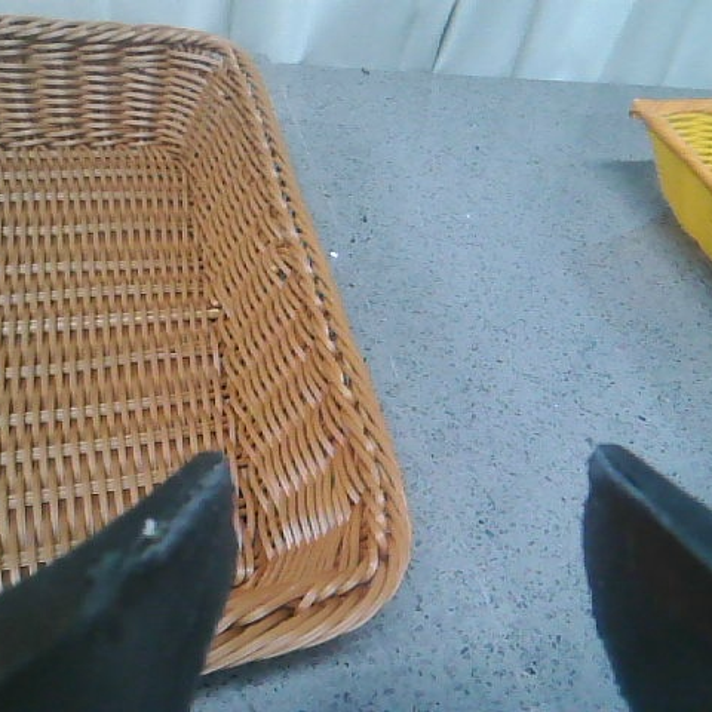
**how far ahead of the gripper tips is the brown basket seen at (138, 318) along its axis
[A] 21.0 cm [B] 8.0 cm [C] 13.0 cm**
[A]

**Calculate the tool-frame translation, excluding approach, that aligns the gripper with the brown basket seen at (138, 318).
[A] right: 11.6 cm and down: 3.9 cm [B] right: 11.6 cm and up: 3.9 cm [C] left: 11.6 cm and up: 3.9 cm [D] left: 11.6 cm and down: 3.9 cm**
[D]

